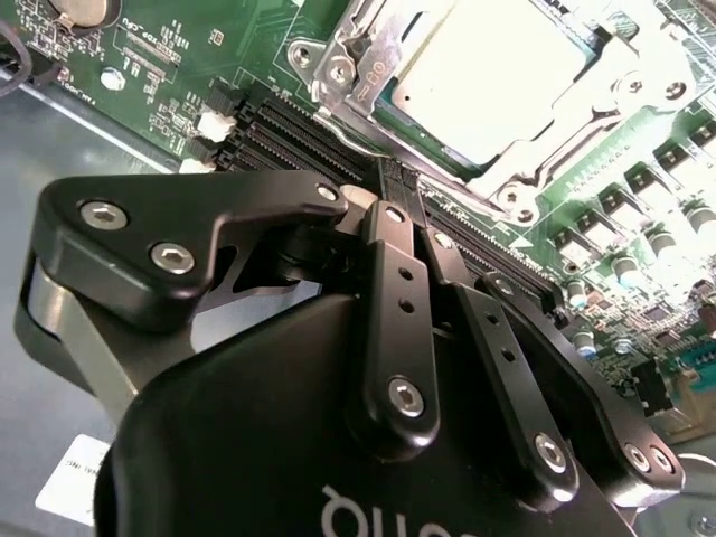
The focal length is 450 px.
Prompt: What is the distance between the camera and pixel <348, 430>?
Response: 6.7 cm

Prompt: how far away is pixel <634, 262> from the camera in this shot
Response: 16.6 cm

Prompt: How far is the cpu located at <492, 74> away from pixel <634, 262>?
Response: 9.4 cm

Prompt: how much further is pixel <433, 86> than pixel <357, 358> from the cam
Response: 5.5 cm

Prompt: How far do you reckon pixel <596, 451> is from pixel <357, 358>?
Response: 5.7 cm

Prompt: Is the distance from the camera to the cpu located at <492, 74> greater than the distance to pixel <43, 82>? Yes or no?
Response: no

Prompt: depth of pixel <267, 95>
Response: 14.6 cm

